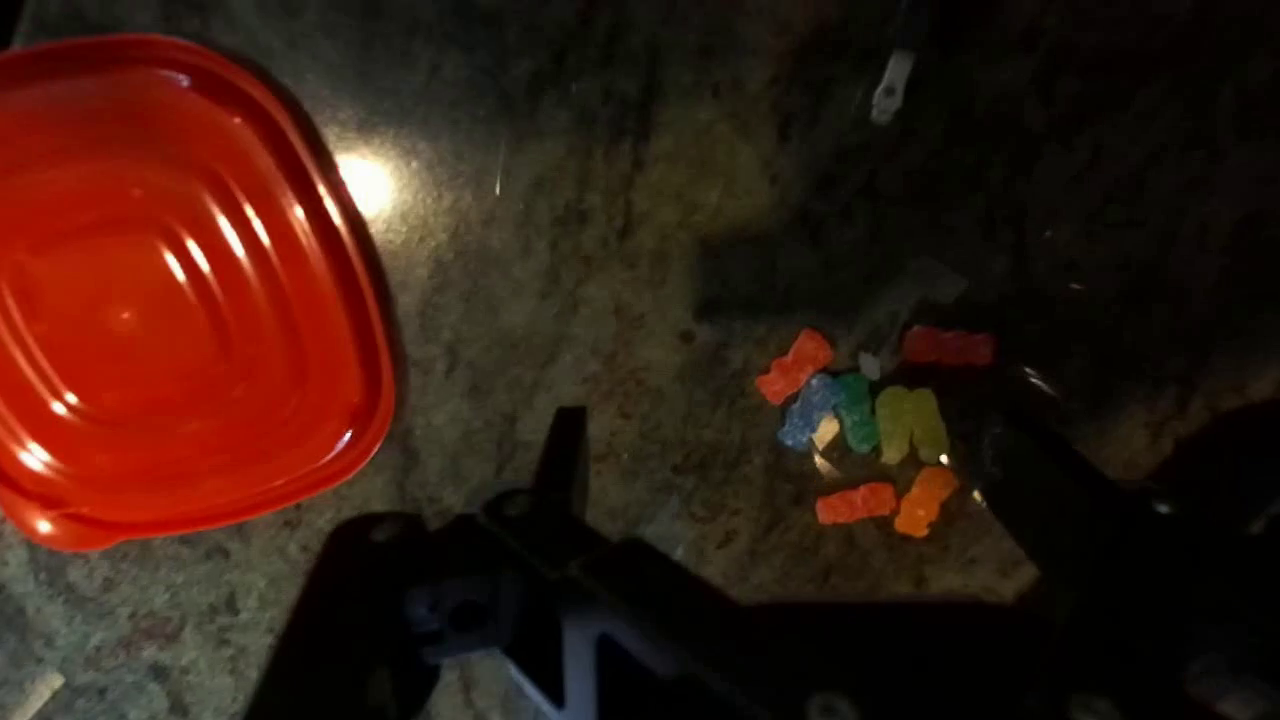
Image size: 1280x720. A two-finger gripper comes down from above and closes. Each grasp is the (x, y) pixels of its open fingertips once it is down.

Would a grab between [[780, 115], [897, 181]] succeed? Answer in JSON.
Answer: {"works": false, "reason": "slips"}

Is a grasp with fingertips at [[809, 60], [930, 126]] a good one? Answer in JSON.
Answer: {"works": true}

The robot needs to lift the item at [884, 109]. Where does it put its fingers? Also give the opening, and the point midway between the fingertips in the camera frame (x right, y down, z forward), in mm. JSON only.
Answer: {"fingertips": [[827, 69], [918, 98]], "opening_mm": 29, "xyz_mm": [69, -84, 220]}

